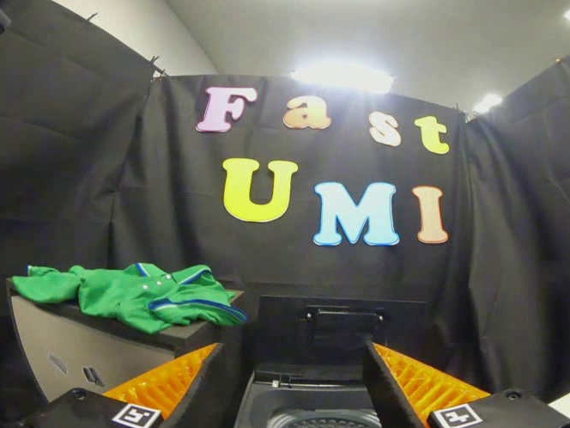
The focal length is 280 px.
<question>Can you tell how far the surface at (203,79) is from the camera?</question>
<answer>132.8 cm</answer>
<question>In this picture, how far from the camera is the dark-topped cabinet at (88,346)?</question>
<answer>27.7 cm</answer>
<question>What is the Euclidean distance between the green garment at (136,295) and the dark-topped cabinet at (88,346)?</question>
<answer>12.4 cm</answer>
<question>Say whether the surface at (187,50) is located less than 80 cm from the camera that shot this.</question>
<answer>no</answer>
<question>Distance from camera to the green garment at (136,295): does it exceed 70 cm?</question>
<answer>no</answer>
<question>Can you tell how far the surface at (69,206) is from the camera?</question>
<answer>83.9 cm</answer>
